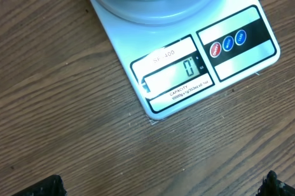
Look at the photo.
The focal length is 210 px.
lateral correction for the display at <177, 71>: Right.
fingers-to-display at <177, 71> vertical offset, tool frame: Up 2.1cm.
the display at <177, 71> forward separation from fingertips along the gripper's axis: 13.0cm.
